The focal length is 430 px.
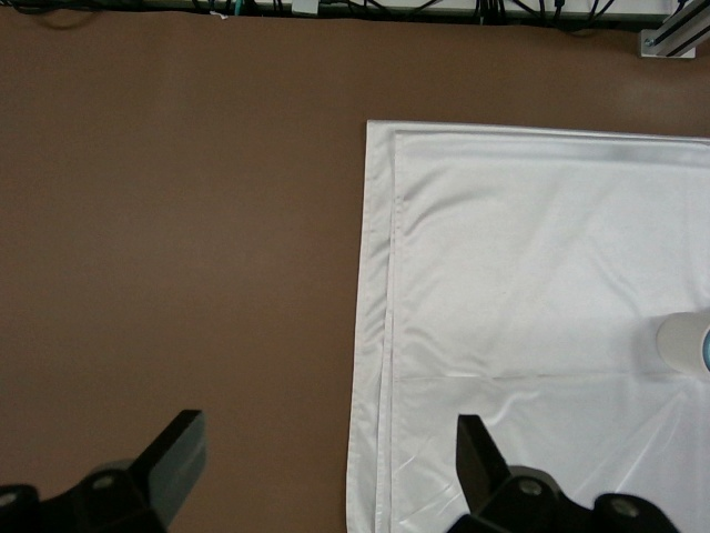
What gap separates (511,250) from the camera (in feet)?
2.042

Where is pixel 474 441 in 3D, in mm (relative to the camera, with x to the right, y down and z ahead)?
(35, 51, 128)

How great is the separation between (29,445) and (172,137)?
481mm

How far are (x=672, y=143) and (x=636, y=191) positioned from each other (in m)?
0.090

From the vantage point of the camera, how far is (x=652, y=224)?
62.7 cm

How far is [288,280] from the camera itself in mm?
617

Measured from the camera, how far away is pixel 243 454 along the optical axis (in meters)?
0.608

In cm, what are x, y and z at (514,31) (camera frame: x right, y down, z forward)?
(23.1, -35.6, 63.3)

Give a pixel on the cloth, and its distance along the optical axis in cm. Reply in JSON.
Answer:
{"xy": [533, 279], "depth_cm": 62.2}

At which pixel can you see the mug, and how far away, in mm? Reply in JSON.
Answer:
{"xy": [686, 345], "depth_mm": 566}

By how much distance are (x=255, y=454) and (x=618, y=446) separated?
1.714 feet

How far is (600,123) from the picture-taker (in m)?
0.630

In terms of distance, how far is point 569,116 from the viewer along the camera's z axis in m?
0.630

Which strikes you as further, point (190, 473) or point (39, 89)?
point (39, 89)

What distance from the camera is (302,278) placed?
2.025 feet

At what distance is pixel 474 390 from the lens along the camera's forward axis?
0.615m

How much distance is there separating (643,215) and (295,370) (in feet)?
1.824

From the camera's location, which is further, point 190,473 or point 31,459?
point 31,459
